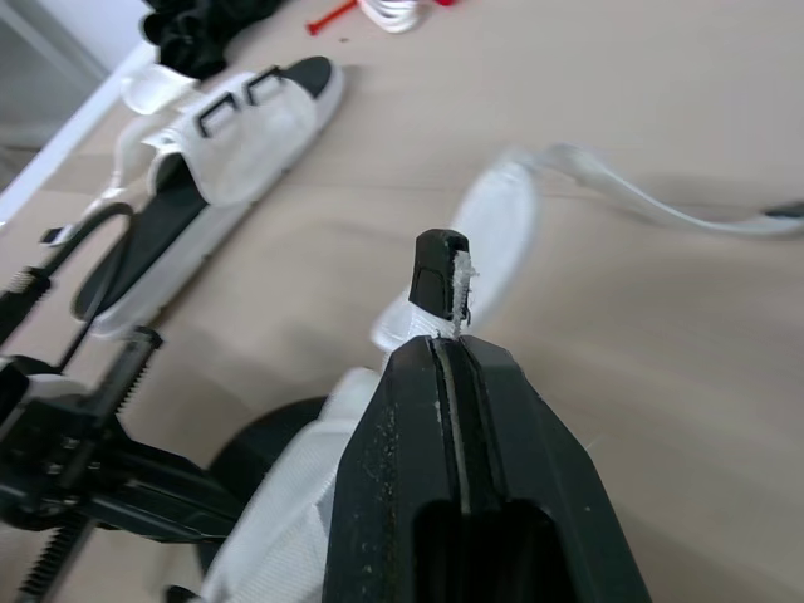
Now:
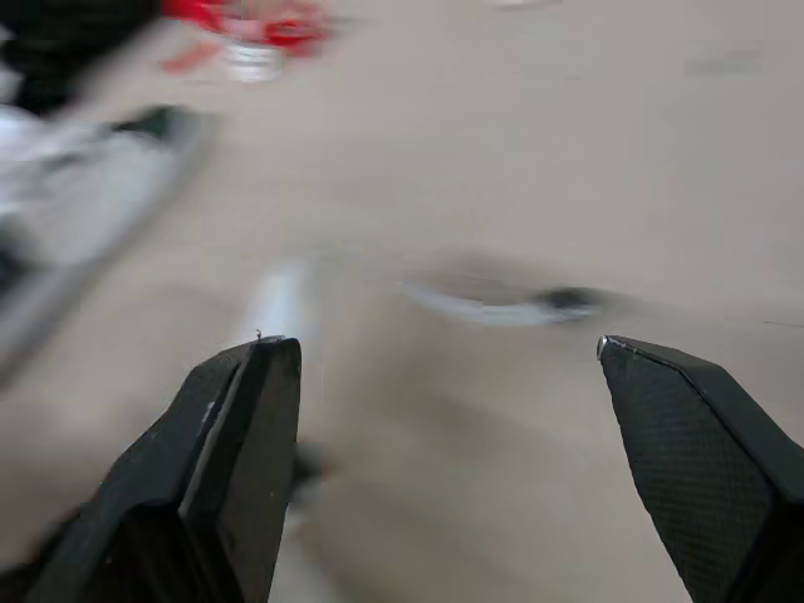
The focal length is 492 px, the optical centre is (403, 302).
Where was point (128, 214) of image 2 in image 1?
[281, 155]
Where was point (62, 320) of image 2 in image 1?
[219, 256]
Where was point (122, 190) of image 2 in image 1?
[277, 131]
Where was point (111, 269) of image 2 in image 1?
[262, 210]
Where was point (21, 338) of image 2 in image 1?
[187, 269]
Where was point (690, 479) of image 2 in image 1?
on the gripper
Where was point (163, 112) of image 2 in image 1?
[311, 60]
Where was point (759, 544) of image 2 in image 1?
on the gripper
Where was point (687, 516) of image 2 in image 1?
on the gripper
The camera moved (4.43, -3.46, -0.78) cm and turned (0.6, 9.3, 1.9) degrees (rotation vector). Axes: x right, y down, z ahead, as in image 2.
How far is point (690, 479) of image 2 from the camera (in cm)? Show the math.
Same point in image 1: it moves with the camera, so can't triangulate
Depth by eye: about 7.2 cm
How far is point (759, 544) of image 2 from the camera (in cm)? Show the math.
Same point in image 1: it moves with the camera, so can't triangulate
Depth by eye: about 5.8 cm
